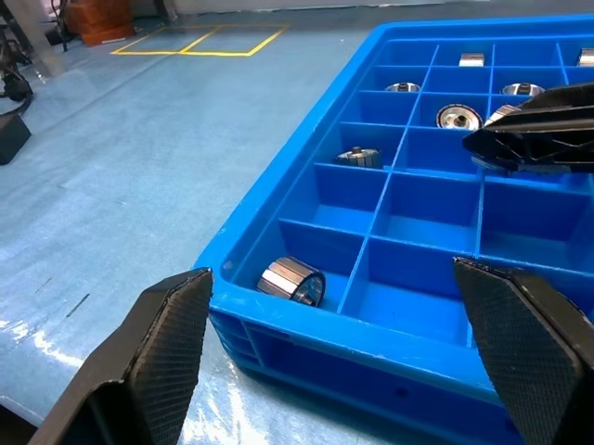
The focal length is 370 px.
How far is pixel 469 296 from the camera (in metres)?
0.10

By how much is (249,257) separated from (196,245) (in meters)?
0.09

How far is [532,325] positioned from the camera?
7.0 cm

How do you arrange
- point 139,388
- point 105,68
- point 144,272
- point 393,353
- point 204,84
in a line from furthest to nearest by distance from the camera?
point 105,68
point 204,84
point 144,272
point 393,353
point 139,388

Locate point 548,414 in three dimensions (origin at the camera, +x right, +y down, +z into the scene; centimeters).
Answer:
(4.5, 3.5, 6.6)

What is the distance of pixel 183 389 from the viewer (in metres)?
0.08

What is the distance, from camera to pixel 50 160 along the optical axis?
1.212 feet

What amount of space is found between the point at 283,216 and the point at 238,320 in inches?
2.93

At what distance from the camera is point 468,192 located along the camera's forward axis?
20.6cm

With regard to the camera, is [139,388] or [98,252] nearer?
[139,388]

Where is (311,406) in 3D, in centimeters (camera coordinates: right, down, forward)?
(0.5, 8.2, 16.2)

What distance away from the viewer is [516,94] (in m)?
0.28

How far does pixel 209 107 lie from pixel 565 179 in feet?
1.13

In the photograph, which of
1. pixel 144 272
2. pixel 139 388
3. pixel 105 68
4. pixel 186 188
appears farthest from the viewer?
pixel 105 68

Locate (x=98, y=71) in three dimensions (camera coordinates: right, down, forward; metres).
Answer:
(-0.319, -0.239, 0.570)

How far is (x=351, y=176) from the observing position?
0.750ft

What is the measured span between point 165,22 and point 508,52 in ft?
2.24

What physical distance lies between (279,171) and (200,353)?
0.12m

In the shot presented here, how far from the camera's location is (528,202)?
0.20 m

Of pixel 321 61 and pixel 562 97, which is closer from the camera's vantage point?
pixel 562 97

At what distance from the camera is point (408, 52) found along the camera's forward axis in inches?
14.23

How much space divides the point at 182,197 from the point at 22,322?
13.2cm

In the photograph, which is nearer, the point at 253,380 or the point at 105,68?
the point at 253,380
